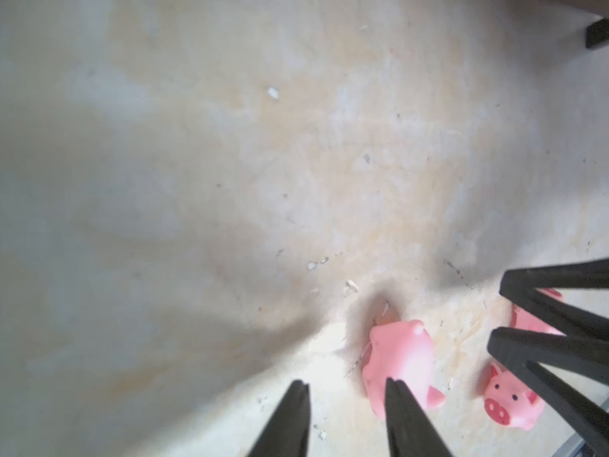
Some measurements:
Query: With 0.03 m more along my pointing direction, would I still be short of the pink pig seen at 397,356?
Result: No.
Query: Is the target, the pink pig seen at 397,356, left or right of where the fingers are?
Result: right
